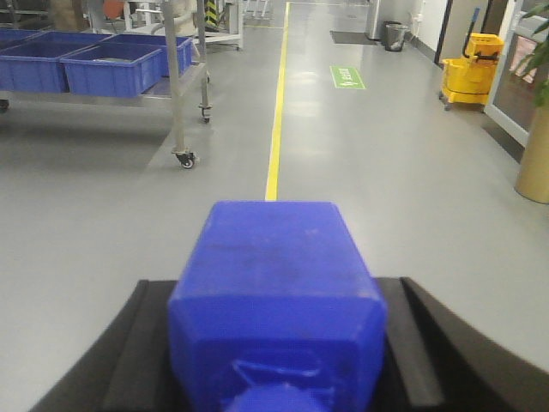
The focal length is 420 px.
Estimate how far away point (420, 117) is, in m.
3.078
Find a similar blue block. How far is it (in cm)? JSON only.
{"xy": [274, 244], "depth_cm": 9.8}
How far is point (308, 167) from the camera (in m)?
2.332
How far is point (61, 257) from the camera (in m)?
1.622
